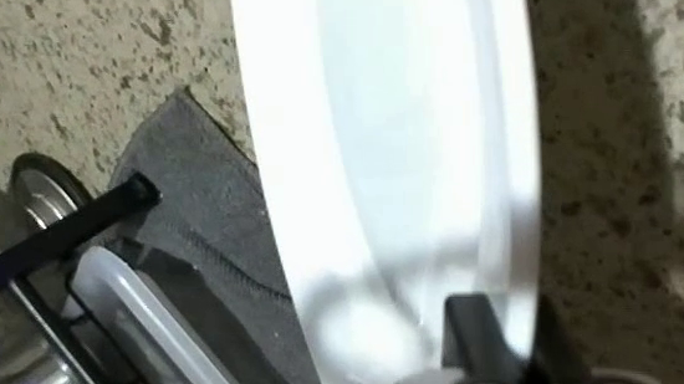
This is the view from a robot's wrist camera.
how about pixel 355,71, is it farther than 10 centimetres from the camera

yes

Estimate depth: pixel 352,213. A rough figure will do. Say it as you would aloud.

twenty-seven centimetres

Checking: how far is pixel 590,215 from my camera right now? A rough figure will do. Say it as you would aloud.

twenty-eight centimetres

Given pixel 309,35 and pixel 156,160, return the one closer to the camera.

pixel 309,35

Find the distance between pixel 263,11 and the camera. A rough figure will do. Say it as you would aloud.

twenty-seven centimetres

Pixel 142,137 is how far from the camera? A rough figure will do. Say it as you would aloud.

forty centimetres

